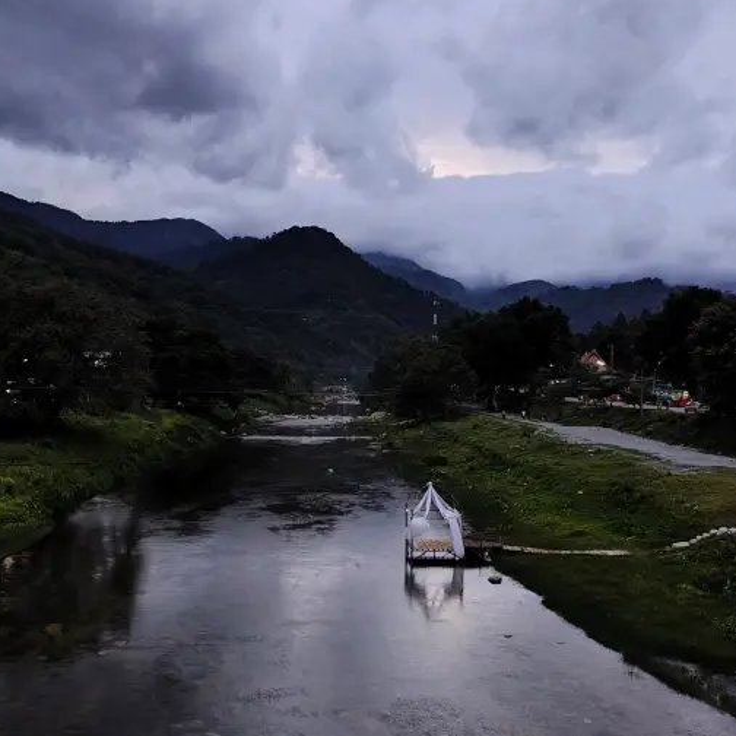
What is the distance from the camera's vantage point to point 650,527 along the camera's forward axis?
1736 inches

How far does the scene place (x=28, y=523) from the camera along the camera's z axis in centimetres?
4672

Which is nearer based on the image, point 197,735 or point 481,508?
point 197,735

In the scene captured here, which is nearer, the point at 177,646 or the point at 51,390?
the point at 177,646

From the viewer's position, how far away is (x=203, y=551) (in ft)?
145

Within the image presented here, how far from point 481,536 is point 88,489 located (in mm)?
30238

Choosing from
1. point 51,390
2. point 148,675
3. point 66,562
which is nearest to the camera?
point 148,675

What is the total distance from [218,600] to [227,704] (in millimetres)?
10910

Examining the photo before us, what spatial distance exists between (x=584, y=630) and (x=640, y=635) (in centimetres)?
229

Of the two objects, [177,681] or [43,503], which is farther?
[43,503]

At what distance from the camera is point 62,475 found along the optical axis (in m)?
59.6

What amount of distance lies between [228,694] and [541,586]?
17.1 meters

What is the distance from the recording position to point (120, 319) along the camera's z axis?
77.6 meters

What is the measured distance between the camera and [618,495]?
168 feet

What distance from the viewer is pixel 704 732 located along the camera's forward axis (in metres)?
22.8

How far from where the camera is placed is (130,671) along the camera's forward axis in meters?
26.6

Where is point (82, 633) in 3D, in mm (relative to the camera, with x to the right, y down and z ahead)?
(-10283, 9553, 30315)

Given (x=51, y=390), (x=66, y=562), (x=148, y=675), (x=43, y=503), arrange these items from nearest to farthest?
1. (x=148, y=675)
2. (x=66, y=562)
3. (x=43, y=503)
4. (x=51, y=390)

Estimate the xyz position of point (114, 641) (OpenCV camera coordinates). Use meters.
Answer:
(-8.87, 9.59, 29.49)

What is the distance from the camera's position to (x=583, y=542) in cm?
4389

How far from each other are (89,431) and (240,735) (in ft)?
191

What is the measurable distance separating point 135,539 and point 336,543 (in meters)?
11.2

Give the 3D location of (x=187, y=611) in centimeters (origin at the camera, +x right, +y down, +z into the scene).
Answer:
(-712, 961, 3340)
